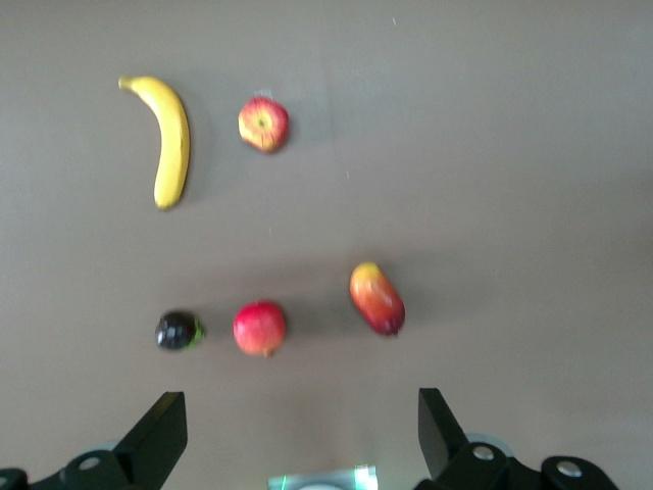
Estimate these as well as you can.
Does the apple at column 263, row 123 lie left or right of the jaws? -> Left
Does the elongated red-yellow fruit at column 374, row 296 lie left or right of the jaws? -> Right
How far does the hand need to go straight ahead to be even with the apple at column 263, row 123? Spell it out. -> Thirty-nine centimetres
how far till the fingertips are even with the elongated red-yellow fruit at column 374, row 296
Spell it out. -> Forty-two centimetres
